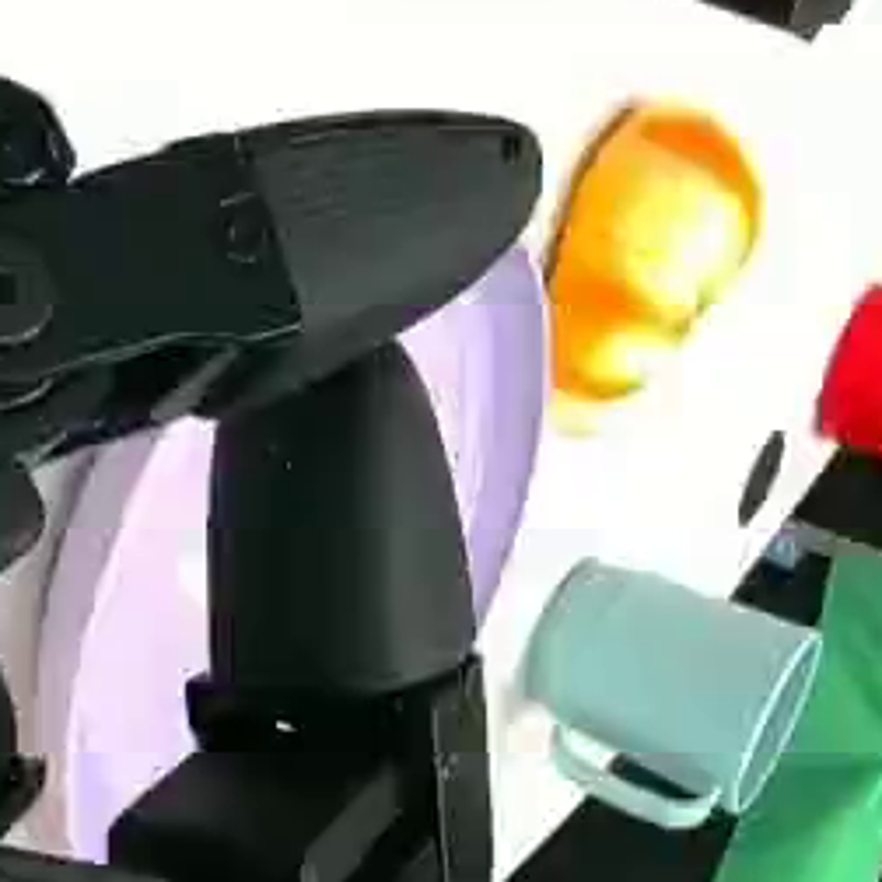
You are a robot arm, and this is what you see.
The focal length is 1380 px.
Planning a pinch grasp on the mug at x=670, y=694: how wide is it? That'd be about 11.4 cm.
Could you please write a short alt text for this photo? A black robotic gripper is over a light purple dish, with a few colourful objects on a bright white surface nearby.
Find which of the plate at x=89, y=645 and the mug at x=670, y=694 lies farther from the camera. The more distant is the mug.
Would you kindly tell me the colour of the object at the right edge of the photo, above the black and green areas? Red
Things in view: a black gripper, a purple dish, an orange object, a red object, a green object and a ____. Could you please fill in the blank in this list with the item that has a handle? Mug
